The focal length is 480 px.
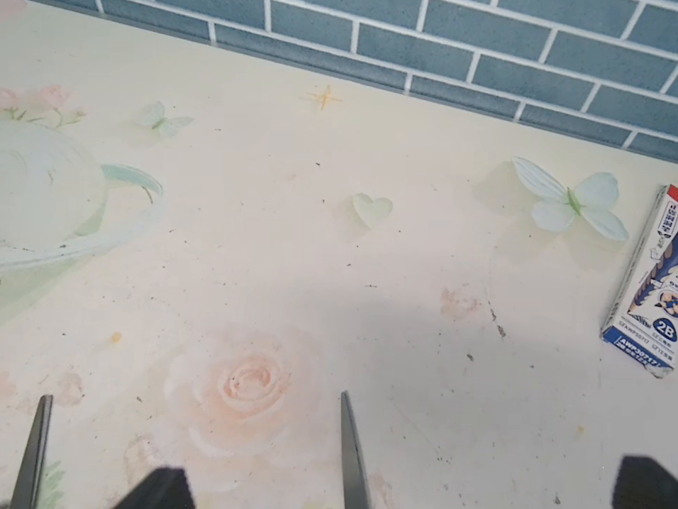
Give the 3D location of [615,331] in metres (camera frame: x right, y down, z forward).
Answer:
(0.205, 0.053, 0.339)

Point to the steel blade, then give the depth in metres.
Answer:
(358, 505), 0.281 metres

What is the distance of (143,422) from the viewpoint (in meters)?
0.30

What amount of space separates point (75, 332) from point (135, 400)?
0.197 ft

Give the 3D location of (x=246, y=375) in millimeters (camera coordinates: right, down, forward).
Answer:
(-56, 69, 316)

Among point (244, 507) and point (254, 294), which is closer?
point (244, 507)

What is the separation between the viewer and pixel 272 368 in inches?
12.57

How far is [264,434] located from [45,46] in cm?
41.3

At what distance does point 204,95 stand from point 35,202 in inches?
6.42

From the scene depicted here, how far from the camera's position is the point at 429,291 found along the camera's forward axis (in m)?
0.36

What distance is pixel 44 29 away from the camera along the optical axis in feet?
1.61

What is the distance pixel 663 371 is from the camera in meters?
0.33

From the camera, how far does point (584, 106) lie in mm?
476

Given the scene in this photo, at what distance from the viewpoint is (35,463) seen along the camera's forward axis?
0.926 ft

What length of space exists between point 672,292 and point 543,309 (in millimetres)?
107

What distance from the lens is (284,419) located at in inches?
11.93

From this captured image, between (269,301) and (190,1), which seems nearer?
(269,301)

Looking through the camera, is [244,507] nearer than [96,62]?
Yes

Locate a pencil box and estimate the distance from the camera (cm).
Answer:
(659, 275), 36.5 cm
